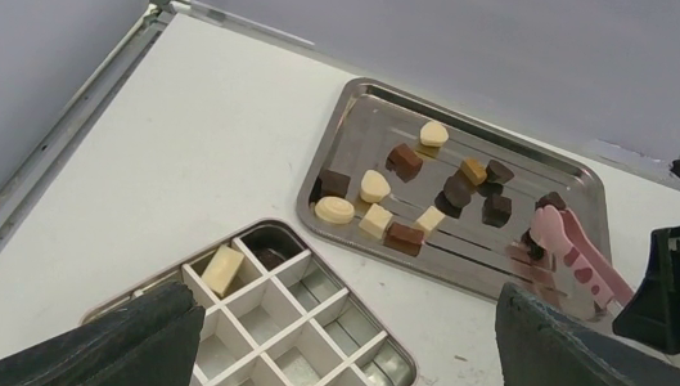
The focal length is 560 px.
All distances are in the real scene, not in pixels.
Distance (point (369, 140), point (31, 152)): 352 millimetres
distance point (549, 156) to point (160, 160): 470 millimetres
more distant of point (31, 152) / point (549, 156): point (549, 156)
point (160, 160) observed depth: 550 millimetres
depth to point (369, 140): 646 millimetres
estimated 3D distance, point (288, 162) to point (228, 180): 70 millimetres
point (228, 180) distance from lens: 555 millimetres
